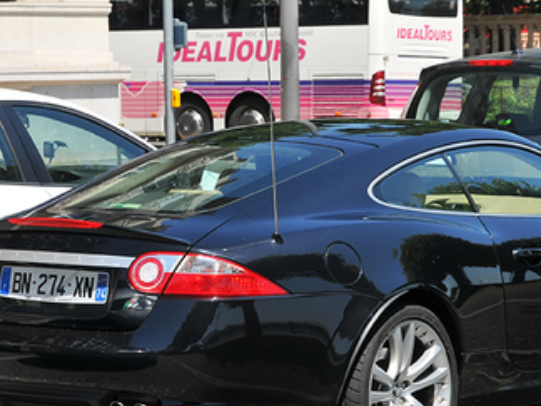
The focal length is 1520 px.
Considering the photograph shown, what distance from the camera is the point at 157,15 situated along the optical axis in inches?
1170

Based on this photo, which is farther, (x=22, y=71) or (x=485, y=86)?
(x=22, y=71)

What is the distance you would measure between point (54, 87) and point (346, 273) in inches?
625

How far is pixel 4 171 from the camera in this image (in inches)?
303

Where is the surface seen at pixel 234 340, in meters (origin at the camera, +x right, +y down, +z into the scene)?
(-0.12, 0.46, 5.16)

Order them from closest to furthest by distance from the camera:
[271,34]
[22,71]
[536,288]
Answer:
[536,288]
[22,71]
[271,34]

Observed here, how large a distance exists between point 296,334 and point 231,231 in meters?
0.43

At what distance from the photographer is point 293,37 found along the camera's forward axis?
656 inches

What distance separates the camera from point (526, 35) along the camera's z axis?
3743 centimetres

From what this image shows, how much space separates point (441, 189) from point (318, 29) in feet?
72.4

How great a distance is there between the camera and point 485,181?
624cm

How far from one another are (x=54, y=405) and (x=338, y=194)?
1288mm

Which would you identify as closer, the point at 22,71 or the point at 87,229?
the point at 87,229

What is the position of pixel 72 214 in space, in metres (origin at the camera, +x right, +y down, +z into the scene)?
(-0.74, 0.04, 5.69)

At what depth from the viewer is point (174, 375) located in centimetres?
512

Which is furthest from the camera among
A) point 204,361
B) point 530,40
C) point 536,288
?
point 530,40

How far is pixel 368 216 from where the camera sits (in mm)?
5654

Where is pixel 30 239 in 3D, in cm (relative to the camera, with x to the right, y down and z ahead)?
(-86, 13, 553)

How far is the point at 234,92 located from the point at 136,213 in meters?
23.1

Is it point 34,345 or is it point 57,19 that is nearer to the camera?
point 34,345

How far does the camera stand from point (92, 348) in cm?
522

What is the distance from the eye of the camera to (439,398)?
577 cm

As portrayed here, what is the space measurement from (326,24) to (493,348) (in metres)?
22.2
